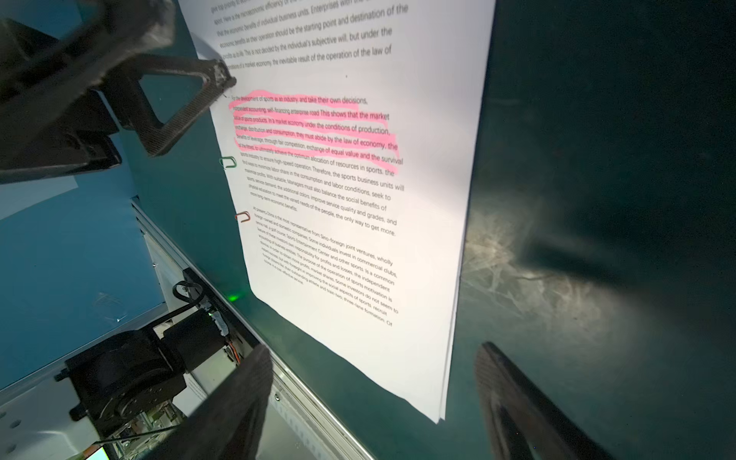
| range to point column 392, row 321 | 17.4 centimeters |
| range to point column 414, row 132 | 12.1 centimeters |
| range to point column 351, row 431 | 26.9 centimeters |
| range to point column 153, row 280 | 62.0 centimeters |
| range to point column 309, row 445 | 35.7 centimeters |
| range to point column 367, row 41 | 12.1 centimeters |
